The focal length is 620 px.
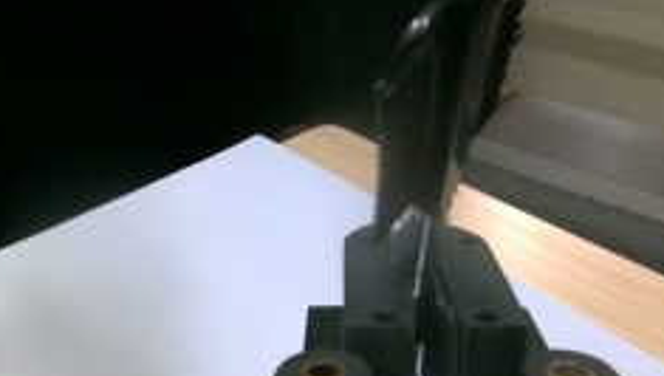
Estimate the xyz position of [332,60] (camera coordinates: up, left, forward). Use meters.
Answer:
(0.261, -0.003, 1.295)

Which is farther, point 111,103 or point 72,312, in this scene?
point 111,103

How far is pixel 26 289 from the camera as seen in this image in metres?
0.551

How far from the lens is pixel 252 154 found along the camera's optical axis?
0.715 m

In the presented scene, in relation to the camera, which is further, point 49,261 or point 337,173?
point 337,173

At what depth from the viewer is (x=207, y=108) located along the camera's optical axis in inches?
44.35

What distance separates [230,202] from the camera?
633 mm

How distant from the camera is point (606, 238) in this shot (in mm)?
1570

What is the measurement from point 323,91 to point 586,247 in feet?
2.759

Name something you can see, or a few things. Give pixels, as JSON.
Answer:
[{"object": "utensil", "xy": [436, 83]}]

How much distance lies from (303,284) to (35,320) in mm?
227

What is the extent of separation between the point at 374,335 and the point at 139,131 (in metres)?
1.030

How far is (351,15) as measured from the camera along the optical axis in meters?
1.302

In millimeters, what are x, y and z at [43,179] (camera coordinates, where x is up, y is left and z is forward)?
(12, 441, 962)

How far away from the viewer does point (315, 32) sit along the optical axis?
1.251 metres

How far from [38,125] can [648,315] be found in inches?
33.67

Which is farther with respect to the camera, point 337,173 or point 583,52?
point 583,52

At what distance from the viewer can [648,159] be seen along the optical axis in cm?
175.6
